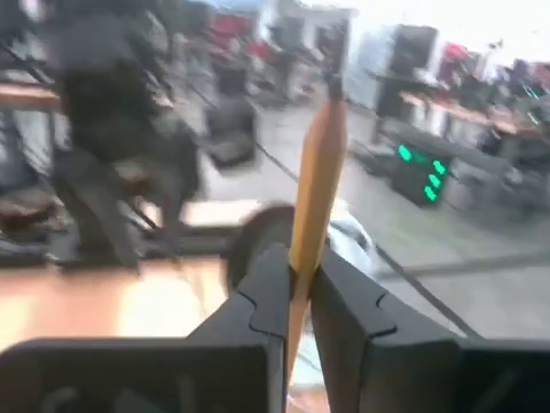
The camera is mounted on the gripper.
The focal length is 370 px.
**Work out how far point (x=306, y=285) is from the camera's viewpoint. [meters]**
0.092 m

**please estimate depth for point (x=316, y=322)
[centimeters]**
8.7 cm

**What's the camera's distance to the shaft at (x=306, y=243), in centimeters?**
8.5 cm

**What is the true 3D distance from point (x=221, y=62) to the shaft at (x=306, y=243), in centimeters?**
493.9 cm

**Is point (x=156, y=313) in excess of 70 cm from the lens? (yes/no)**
no

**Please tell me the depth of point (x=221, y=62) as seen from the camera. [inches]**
182.1 in

